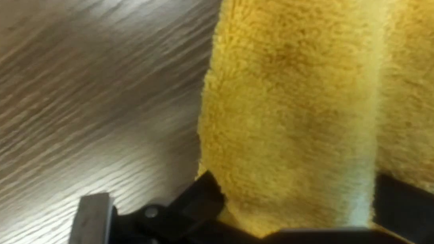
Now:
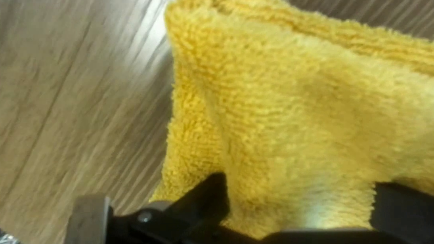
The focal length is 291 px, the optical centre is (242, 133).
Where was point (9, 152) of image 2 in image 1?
out of view
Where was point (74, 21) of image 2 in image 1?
out of view
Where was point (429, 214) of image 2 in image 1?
on the gripper
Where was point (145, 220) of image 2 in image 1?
on the gripper
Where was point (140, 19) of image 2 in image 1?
out of view
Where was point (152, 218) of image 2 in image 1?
on the gripper
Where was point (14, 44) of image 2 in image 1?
out of view
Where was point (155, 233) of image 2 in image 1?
on the gripper
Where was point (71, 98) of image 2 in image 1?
out of view
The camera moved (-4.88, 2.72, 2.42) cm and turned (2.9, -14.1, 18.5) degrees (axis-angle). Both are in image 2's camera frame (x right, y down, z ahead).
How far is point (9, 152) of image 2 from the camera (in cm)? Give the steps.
Match in image 1: out of view, so can't triangulate
Estimated depth: about 16.7 cm
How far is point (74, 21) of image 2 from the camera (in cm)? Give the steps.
Match in image 1: out of view, so can't triangulate
Estimated depth: about 13.3 cm
